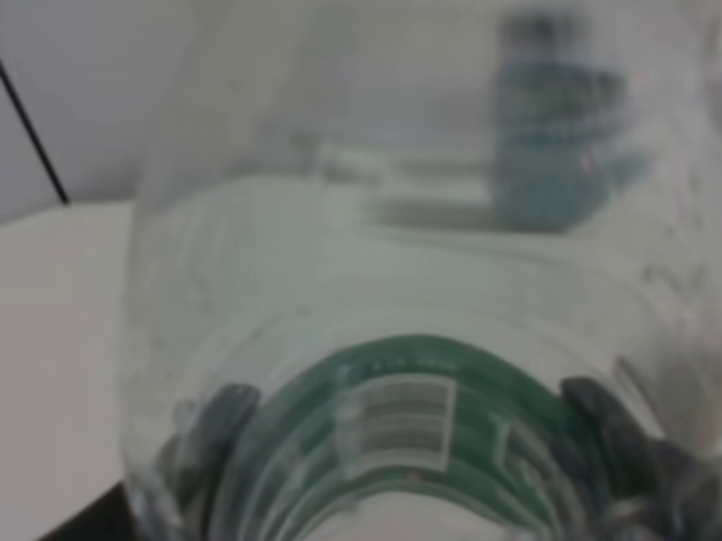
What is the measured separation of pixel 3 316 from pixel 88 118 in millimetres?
141

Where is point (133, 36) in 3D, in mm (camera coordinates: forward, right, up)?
(411, -139, 142)

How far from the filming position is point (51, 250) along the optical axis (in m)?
0.40

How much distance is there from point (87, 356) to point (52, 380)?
2.0 centimetres

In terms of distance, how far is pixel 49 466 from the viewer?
28.0 centimetres

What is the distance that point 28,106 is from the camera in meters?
0.42

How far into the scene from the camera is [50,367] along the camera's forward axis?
326 millimetres

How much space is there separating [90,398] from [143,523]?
0.25m

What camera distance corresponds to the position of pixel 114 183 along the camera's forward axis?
45.7 centimetres

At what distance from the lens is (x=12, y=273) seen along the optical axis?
1.267ft

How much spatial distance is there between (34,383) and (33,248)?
118 mm

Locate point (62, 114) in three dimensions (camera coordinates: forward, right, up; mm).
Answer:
(427, -188, 99)

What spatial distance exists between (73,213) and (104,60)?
0.10 meters

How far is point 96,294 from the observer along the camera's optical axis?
1.215 ft

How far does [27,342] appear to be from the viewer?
34.1cm

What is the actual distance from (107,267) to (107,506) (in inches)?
12.86

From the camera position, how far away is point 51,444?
0.949 feet

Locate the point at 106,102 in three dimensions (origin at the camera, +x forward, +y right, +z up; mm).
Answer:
(429, -162, 108)
